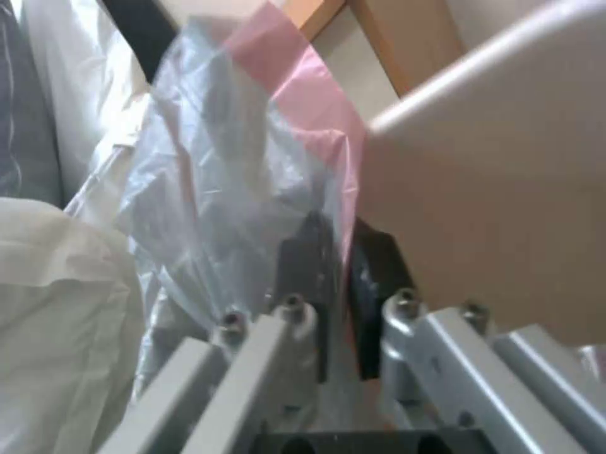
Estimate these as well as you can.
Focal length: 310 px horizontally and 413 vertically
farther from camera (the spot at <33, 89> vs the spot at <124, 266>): spot at <33, 89>
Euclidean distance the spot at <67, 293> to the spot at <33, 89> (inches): 15
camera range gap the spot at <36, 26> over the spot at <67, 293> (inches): 7
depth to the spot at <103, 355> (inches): 16
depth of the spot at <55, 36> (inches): 23
